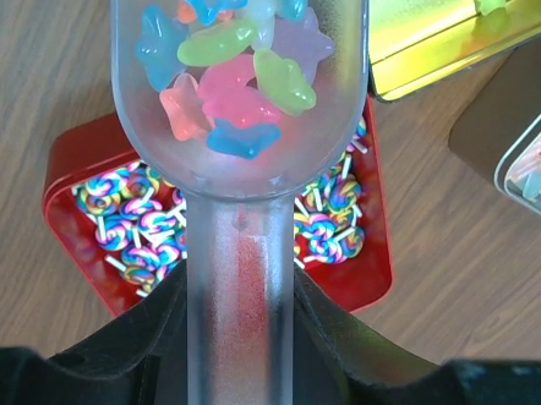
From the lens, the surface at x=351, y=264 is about 15 in away.
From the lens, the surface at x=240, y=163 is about 4 in away.
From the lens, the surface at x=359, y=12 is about 4 in away.
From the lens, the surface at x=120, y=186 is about 11 in away.
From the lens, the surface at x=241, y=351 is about 4 in away.
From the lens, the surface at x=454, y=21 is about 12 in away.
